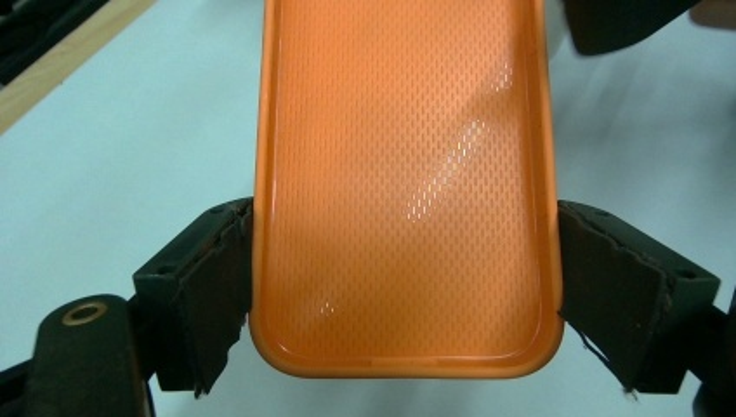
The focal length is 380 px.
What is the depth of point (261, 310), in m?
0.087
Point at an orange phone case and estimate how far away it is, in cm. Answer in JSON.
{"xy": [407, 282], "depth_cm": 8.9}
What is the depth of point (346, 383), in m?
0.192
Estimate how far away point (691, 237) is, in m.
0.199
